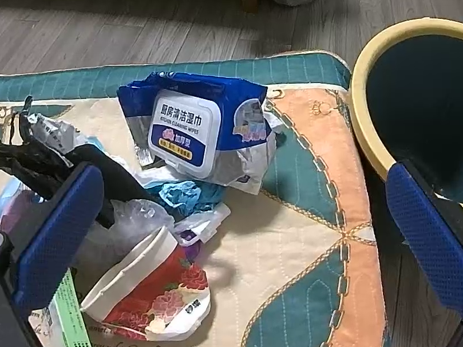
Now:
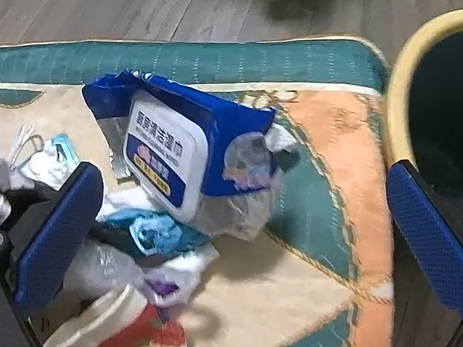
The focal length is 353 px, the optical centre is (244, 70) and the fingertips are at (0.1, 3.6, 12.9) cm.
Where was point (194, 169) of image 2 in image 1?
[211, 132]
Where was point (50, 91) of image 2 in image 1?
[78, 105]
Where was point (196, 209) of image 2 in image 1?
[213, 165]
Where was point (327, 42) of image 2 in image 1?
[302, 55]
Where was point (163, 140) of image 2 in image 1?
[185, 118]
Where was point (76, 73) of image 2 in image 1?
[101, 89]
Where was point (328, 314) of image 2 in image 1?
[323, 253]
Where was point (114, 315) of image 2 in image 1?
[151, 252]
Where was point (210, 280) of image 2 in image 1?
[224, 236]
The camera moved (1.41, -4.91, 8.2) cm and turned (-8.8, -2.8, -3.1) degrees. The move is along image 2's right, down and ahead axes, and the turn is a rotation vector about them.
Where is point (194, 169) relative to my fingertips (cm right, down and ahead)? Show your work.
In image 1: (211, 132)
Lens distortion: small
Without the rotation = (211, 132) rotated by (8.8, 2.8, 3.1) degrees = (227, 76)
Disparity in y = 76 - 169 = -93 px
Pixels from centre = 76 - 70 = 6 px
Depth = (focal length * move down - pixels from centre * move ahead) / disparity = (353 * (-4.91) - 6 * 8.2) / (-93) = (-1733.23 - 49.2) / (-93) = -1782.43 / (-93) = 19.2 cm
Right of the camera ≈ -2.8 cm
Down from the camera ≈ 5.5 cm
From the fingertips = (right, down, depth) - fingertips = (-2.8, 5.5, 19.2) - (0.1, 3.6, 12.9) = (-2.9, 1.9, 6.3) cm
Is that point where the fingertips would close? no
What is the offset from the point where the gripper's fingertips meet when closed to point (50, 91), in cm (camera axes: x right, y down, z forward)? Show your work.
In image 1: (78, 105)
Lens distortion: too large to triangulate
Estimated depth ≈ 30.4 cm
Right of the camera ≈ -18.7 cm
Down from the camera ≈ 2.1 cm
From the fingertips = (right, down, depth) - fingertips = (-18.7, 2.1, 30.4) - (0.1, 3.6, 12.9) = (-18.8, -1.5, 17.5) cm
Is that point where the fingertips would close? no
